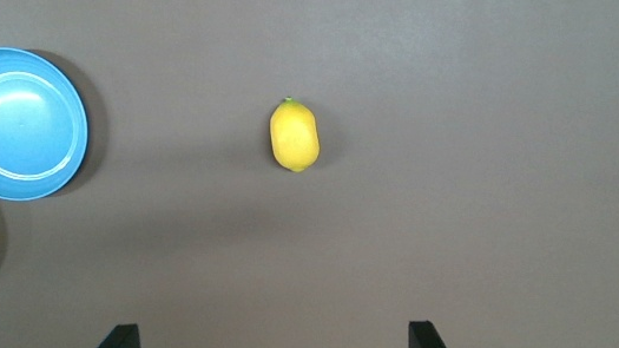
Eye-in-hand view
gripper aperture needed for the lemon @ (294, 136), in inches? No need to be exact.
2 in
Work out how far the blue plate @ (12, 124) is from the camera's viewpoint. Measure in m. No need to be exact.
0.60 m
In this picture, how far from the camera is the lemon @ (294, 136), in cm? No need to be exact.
55 cm
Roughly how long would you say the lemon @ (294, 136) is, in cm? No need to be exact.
9 cm
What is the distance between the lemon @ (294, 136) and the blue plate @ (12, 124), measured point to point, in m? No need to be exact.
0.38 m
